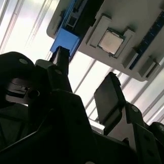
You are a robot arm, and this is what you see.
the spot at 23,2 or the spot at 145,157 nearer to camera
Comparing how far the spot at 23,2 and the spot at 145,157 are from the camera, the nearer is the spot at 145,157.
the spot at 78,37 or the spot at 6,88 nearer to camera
Comparing how far the spot at 78,37 and the spot at 6,88 are from the camera, the nearer is the spot at 6,88.
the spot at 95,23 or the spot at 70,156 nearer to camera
Comparing how far the spot at 95,23 and the spot at 70,156 are from the camera, the nearer is the spot at 70,156.
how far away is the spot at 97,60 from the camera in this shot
The z-distance from the camera to the spot at 97,60 is 371 millimeters.
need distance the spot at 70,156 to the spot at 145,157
Measured point to point, the spot at 70,156 and the spot at 145,157 are 34 millimeters apart.
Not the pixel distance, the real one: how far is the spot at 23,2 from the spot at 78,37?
The straight-line distance between the spot at 23,2 and the spot at 78,37 is 184 millimeters.
